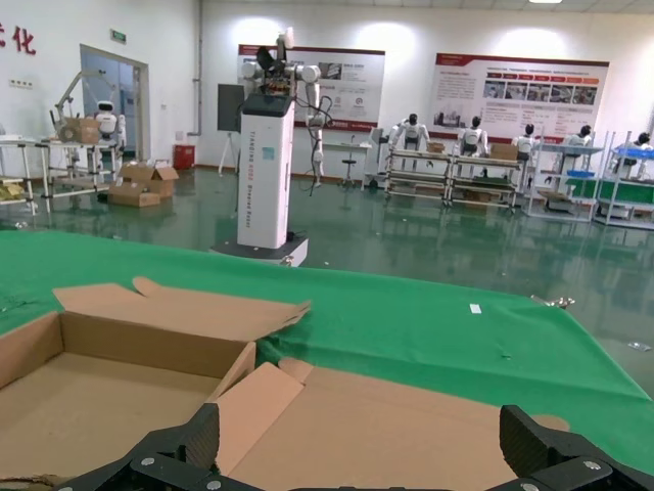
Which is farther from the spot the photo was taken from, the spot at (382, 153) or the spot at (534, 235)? spot at (382, 153)
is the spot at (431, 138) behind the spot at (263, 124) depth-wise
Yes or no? yes
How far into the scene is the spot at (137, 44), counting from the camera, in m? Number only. 5.81
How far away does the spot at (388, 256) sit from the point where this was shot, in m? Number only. 3.61
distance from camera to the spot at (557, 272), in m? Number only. 3.45
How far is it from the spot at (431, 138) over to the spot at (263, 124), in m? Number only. 4.46
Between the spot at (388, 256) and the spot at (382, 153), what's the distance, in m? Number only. 3.16
